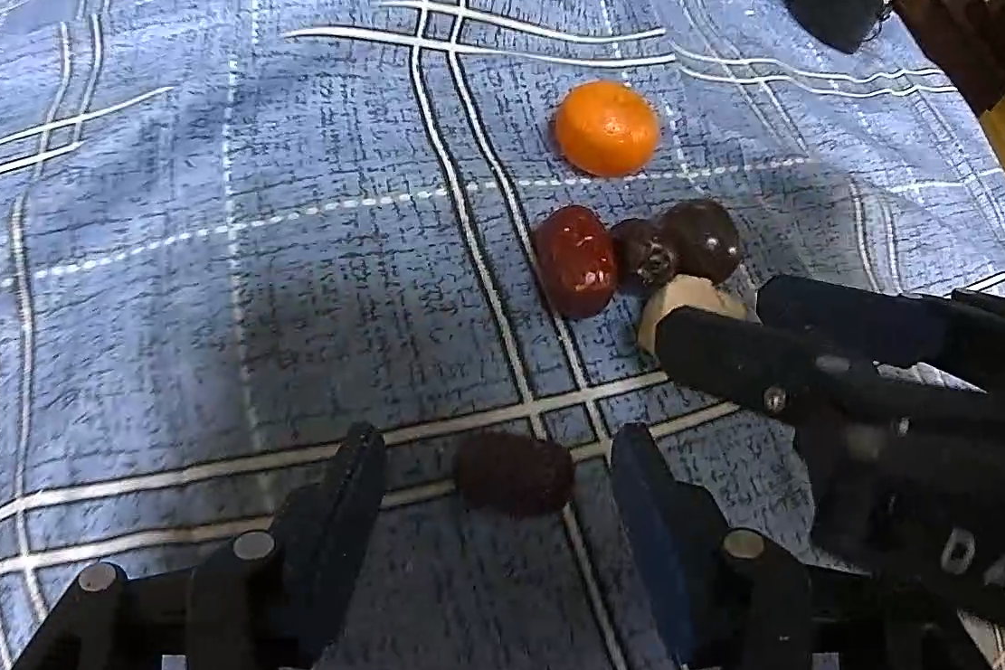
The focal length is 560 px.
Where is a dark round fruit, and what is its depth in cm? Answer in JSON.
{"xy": [705, 239], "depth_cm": 15.5}
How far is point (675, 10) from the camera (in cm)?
24.8
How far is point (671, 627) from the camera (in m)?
0.07
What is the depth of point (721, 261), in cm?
15.5
